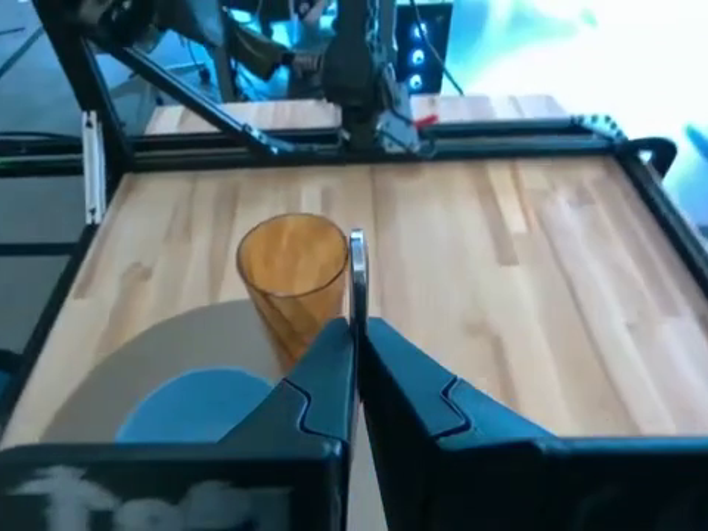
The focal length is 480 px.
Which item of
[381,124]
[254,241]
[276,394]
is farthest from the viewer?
[381,124]

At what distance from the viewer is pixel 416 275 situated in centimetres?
57.2

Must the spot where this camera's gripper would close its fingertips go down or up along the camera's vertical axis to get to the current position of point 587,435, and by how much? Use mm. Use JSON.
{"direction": "down", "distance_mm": 135}

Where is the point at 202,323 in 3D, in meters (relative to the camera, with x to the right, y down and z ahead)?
(-0.168, 0.064, 0.524)

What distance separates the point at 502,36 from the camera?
290.7cm

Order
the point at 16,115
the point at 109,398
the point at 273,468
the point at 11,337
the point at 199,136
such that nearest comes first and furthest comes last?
the point at 273,468 → the point at 109,398 → the point at 199,136 → the point at 11,337 → the point at 16,115

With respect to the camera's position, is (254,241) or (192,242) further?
(192,242)

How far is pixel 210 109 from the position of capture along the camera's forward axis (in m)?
0.639

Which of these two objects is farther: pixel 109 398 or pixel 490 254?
pixel 490 254

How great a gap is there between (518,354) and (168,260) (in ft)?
1.377

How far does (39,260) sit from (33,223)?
324 millimetres

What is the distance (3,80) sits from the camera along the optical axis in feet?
8.734

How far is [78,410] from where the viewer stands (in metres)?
0.453

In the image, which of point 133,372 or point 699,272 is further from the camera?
point 699,272

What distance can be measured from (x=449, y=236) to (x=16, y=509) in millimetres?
602

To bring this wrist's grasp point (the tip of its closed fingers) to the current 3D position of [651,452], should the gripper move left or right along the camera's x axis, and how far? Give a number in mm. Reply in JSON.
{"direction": "right", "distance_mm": 19}

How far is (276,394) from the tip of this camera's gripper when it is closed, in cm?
4.2

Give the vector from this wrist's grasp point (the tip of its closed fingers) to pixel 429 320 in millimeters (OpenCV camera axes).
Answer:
(78, 42, 420)

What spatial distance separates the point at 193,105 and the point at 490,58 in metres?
2.491

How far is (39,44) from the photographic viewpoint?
9.769 feet

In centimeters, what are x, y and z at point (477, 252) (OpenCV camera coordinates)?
(14.8, -1.5, 59.5)

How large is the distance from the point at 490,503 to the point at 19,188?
2.455 metres

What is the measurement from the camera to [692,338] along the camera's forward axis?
51.4 centimetres

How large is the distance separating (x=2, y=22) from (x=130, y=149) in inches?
146.27

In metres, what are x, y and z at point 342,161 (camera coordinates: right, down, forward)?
(-0.018, -0.154, 0.712)

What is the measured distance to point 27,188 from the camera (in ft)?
6.465

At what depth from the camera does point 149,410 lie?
0.388 metres
